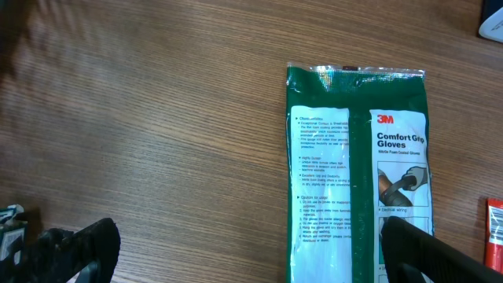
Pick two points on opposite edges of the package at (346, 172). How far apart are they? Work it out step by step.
Real span: about 12.8 cm
Opposite edges: (289, 173), (429, 172)
Span in the image = sqrt((429 - 289)^2 + (173 - 172)^2) = 140 px
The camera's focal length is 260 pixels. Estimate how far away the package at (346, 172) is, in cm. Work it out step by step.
Distance from the camera = focal length * real span / span in the image = 260 * 12.8 / 140 = 23.8 cm
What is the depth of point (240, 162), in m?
0.233
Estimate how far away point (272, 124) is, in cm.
23.9
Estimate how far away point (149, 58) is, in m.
0.241
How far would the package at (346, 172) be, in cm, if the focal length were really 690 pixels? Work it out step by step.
Distance from the camera = focal length * real span / span in the image = 690 * 12.8 / 140 = 63.1 cm
